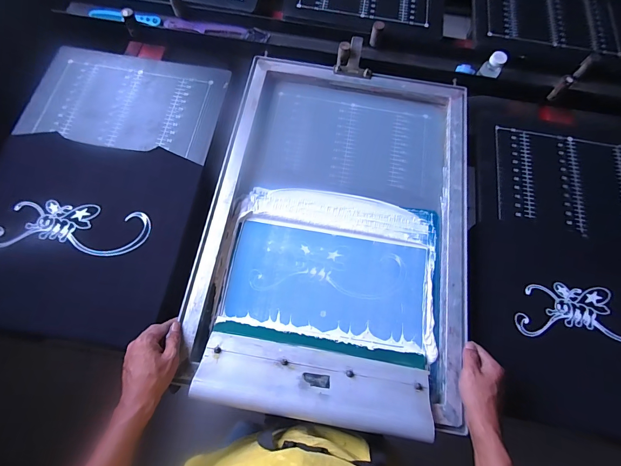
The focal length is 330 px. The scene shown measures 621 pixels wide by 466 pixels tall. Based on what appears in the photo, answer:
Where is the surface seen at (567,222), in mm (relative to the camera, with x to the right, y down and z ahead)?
(502, -21, 637)

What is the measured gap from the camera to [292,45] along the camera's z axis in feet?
2.462

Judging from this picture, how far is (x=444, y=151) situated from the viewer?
66.6 cm

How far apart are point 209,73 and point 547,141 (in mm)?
753

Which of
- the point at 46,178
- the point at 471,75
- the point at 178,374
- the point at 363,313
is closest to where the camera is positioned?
the point at 178,374

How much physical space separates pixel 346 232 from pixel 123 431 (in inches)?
17.23

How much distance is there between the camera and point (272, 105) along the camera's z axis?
26.94 inches

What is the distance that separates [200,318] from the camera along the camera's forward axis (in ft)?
1.721

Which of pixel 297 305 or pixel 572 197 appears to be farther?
pixel 572 197

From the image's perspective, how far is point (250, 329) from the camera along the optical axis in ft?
1.753

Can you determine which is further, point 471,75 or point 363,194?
point 471,75

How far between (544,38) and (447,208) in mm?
543

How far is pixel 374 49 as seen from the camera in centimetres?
74.3

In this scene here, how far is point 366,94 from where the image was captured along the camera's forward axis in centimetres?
71.2

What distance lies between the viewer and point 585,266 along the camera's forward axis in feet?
2.004

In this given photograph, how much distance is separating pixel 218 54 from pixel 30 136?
42.3 cm

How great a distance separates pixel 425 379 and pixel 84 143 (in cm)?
76.7

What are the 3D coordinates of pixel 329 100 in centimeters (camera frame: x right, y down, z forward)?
(4.0, -28.5, 69.9)

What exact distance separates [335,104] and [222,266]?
413 millimetres

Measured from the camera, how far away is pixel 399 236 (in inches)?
23.94

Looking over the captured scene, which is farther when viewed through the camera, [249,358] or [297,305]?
[297,305]

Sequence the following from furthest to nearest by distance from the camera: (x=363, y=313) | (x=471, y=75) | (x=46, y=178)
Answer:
(x=471, y=75) → (x=46, y=178) → (x=363, y=313)

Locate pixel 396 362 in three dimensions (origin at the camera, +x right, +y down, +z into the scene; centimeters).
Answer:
(13.8, 20.8, 52.4)
